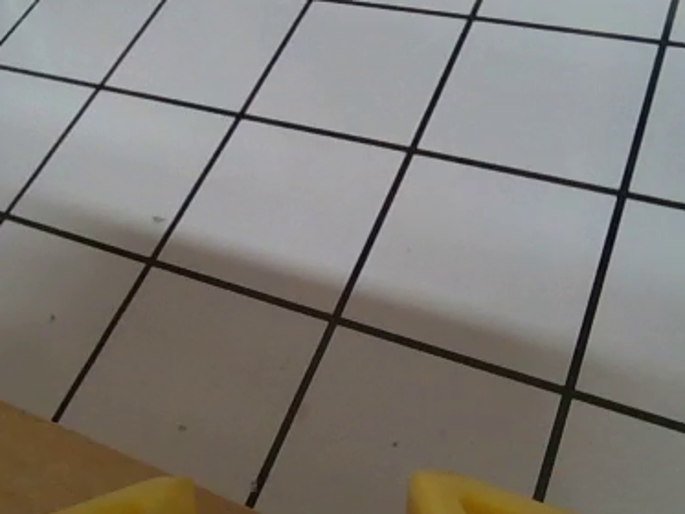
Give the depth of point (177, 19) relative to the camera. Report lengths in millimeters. 454
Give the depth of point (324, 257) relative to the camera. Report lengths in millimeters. 340
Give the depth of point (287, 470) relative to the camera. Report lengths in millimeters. 289
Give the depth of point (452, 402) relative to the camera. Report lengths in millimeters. 294
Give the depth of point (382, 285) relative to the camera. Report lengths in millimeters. 328
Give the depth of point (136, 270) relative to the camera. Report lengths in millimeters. 352
